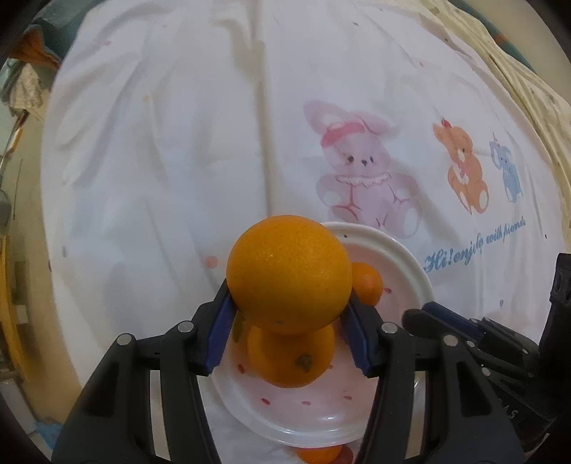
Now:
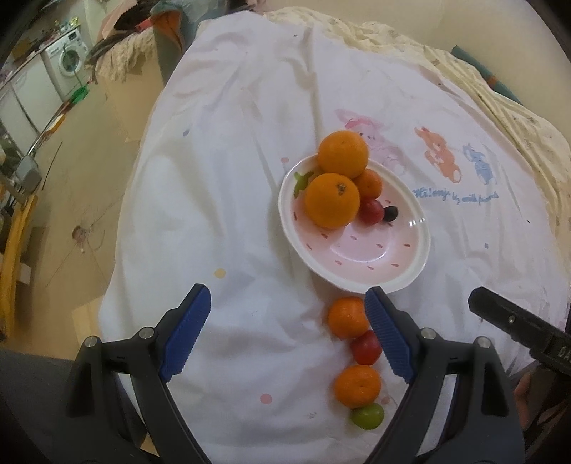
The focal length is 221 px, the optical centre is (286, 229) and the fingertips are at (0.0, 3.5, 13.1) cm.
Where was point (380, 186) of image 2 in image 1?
[378, 292]
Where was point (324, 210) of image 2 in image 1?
[282, 379]
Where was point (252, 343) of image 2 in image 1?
out of view
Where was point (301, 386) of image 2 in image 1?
out of view
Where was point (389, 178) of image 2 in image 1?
[394, 254]
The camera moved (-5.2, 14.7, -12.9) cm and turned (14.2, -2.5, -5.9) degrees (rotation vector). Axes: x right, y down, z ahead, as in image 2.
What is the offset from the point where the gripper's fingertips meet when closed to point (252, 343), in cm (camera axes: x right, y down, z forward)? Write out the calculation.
In image 1: out of view, so can't triangulate
Depth by eye ≈ 17.9 cm
Right of the camera ≈ -3.1 cm
Down from the camera ≈ 10.3 cm
Offset = (right, down, depth) − fingertips = (-3.1, 10.3, 17.9) − (0.0, 3.5, 13.1) = (-3.1, 6.8, 4.8) cm
Between the fingers? no
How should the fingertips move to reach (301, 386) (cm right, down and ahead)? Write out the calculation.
In image 1: out of view, so can't triangulate
Depth by eye ≈ 16.5 cm
Right of the camera ≈ 1.4 cm
Down from the camera ≈ 14.5 cm
Offset = (right, down, depth) − fingertips = (1.4, 14.5, 16.5) − (0.0, 3.5, 13.1) = (1.4, 11.0, 3.4) cm
Between the fingers? no
